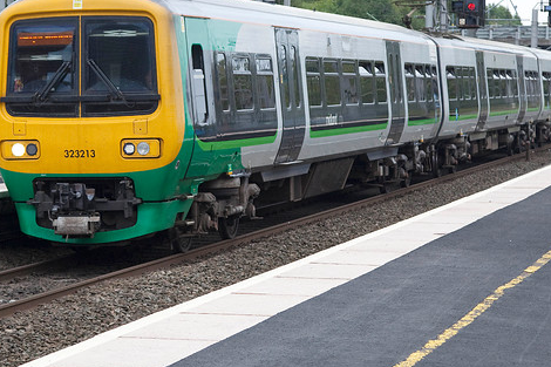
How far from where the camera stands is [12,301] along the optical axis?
460 inches

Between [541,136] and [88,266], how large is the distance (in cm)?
2983

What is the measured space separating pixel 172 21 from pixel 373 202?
9329 millimetres

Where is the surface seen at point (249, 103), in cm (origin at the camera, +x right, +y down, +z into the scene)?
(-36, -110, 1594)

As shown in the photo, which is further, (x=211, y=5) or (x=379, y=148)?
(x=379, y=148)

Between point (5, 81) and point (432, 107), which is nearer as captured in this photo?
point (5, 81)

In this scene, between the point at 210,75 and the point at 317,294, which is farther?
the point at 210,75

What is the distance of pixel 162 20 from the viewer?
1357 centimetres

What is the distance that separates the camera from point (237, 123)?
1546 centimetres

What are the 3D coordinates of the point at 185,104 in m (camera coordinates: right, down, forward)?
(-1.07, -0.94, 13.78)

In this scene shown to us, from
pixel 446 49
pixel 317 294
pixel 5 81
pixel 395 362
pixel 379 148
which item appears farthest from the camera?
pixel 446 49

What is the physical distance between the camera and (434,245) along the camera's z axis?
14591mm

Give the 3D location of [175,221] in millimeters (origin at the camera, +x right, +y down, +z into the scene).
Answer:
(-1268, 475, 14556)

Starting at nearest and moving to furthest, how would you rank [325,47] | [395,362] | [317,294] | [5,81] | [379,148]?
[395,362], [317,294], [5,81], [325,47], [379,148]

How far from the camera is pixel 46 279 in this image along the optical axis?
13611 millimetres

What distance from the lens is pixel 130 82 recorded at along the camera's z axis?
13.7m

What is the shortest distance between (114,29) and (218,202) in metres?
3.06

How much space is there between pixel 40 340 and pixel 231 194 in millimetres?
5886

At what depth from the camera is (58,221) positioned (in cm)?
1365

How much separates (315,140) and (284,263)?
4078 millimetres

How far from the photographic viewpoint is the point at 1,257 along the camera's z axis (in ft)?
49.7

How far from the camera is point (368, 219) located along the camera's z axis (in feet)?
64.6

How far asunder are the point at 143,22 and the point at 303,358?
21.1 feet
